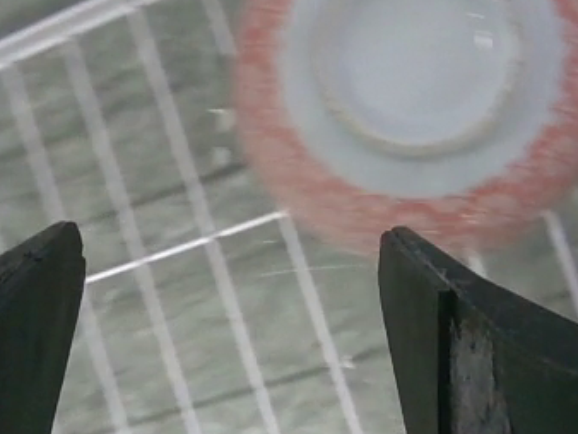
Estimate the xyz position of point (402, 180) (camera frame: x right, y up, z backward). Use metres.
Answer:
(0.029, 0.010, -0.173)

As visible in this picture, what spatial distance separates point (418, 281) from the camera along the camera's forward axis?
11.4 cm

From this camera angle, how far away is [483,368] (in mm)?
85

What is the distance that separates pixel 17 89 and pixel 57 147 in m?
0.031

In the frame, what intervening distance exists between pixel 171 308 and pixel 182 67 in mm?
100

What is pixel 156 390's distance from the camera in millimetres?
286

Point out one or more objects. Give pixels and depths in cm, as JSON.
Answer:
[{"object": "red bowl", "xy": [423, 60], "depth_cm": 16.7}]

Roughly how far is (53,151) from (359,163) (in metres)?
0.163

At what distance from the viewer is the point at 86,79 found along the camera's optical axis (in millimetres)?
277

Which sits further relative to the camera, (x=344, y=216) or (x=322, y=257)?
(x=322, y=257)

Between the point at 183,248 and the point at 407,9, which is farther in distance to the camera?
the point at 183,248

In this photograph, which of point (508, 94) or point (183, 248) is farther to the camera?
point (183, 248)

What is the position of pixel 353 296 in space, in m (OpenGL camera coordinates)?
(0.025, -0.031, -0.269)

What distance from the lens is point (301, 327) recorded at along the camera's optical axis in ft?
0.896

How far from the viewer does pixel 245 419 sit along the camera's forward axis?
281 millimetres

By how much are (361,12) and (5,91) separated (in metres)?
0.182

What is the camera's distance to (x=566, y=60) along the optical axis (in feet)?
0.568

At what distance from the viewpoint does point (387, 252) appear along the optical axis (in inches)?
5.43
